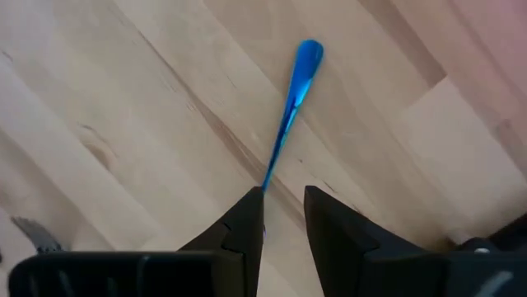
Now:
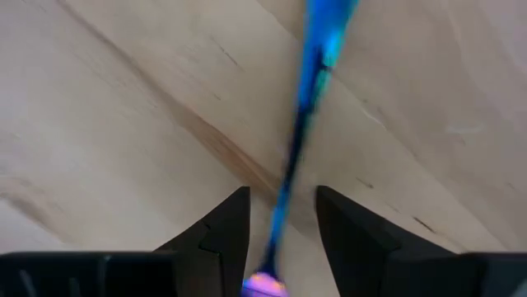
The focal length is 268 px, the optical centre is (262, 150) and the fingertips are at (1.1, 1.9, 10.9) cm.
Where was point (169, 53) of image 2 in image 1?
[202, 78]
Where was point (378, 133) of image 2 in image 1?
[310, 135]
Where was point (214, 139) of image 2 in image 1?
[225, 134]
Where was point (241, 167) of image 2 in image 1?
[239, 152]
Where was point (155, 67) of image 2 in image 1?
[195, 85]
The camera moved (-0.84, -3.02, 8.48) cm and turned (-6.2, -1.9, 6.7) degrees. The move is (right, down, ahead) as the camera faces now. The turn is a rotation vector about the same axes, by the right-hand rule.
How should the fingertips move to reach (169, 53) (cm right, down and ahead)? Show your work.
In image 1: (202, 78)
Lens distortion: small
Without the rotation = (202, 78) rotated by (6.2, 1.9, -6.7) degrees = (199, 54)
Shift in x = 199 - 169 = 30 px
Pixels from centre = 199 - 262 = -63 px
Depth = (focal length × move right - pixels from centre × move ahead) / shift = (268 × (-0.84) - (-63) × 8.48) / 30 = (-225.12 - (-534.24)) / 30 = 309.12 / 30 = 10.3 cm
Right of the camera = (x - centre x) × depth / focal length = (169 - 262) × 10.3 / 268 = -3.6 cm
Down from the camera = (y - centre y) × depth / focal length = (53 - 150) × 10.3 / 268 = -3.7 cm
From the fingertips = (right, down, depth) - fingertips = (-3.6, -3.7, 10.3) - (1.1, 1.9, 10.9) = (-4.7, -5.6, -0.6) cm
Between the fingers? no
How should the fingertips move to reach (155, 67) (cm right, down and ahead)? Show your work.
In image 1: (195, 85)
Lens distortion: small
Without the rotation = (195, 85) rotated by (6.2, 1.9, -6.7) degrees = (193, 62)
Shift in x = 193 - 155 = 38 px
Pixels from centre = 193 - 262 = -69 px
Depth = (focal length × move right - pixels from centre × move ahead) / shift = (268 × (-0.84) - (-69) × 8.48) / 38 = (-225.12 - (-585.12)) / 38 = 360 / 38 = 9.5 cm
Right of the camera = (x - centre x) × depth / focal length = (155 - 262) × 9.5 / 268 = -3.8 cm
Down from the camera = (y - centre y) × depth / focal length = (67 - 150) × 9.5 / 268 = -2.9 cm
From the fingertips = (right, down, depth) - fingertips = (-3.8, -2.9, 9.5) - (1.1, 1.9, 10.9) = (-4.9, -4.8, -1.4) cm
Between the fingers? no
